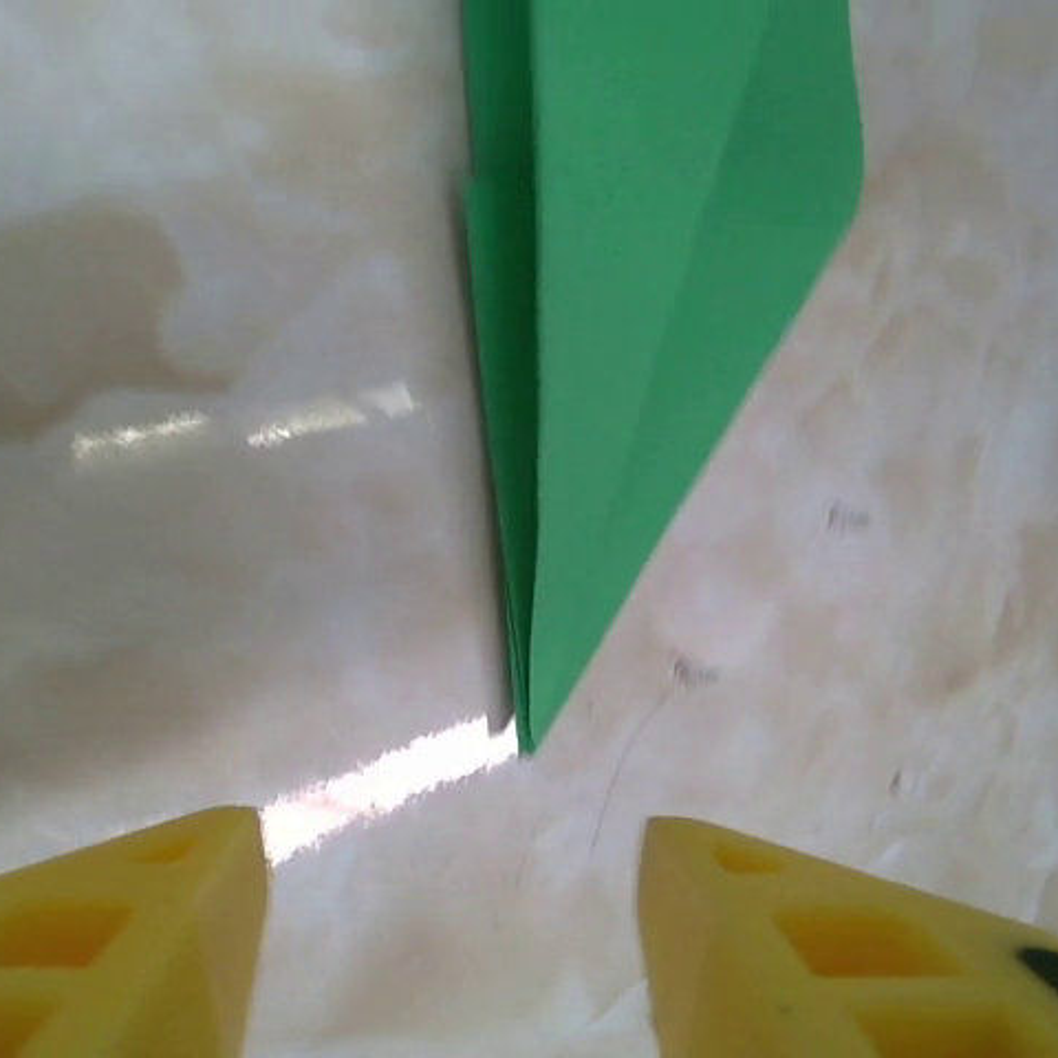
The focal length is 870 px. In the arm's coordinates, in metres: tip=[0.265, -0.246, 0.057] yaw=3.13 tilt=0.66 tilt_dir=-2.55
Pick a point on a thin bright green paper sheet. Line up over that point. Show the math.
Thin bright green paper sheet: pixel (671, 153)
Going straight down, the gripper lands at: (298, 737)
Error right in the picture ≈ 0.060 m
Error up in the picture ≈ 0.092 m
Picture right, in the arm's axes = (cos(yaw), sin(yaw)) = (cos(3.13), sin(3.13)) = (-1.000, 0.012)
Picture up, in the arm's axes = (-sin(yaw), cos(yaw)) = (-0.012, -1.000)
Move = error right · picture right + error up · picture up = 0.060 · (-1.000, 0.012) + 0.092 · (-0.012, -1.000) = (-0.061, -0.091) m
New position = tip + move = (0.265, -0.246) + (-0.061, -0.091) = (0.204, -0.337) m
Length of the move = √((-0.061)² + (-0.091)²) = 0.110 m
Lined up to begin with (within 0.02 m)? 0.110 ≥ 0.02, so no
